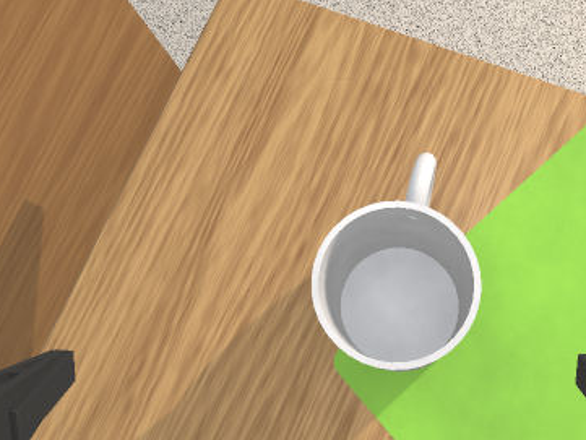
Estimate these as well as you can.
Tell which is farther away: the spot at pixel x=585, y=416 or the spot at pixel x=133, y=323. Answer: the spot at pixel x=133, y=323
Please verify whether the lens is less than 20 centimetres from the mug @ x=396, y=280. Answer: no
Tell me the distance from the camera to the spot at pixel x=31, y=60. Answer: 52.5 centimetres
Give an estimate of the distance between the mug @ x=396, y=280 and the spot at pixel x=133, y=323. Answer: 15.8 centimetres
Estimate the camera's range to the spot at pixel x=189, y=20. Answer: 148.3 centimetres
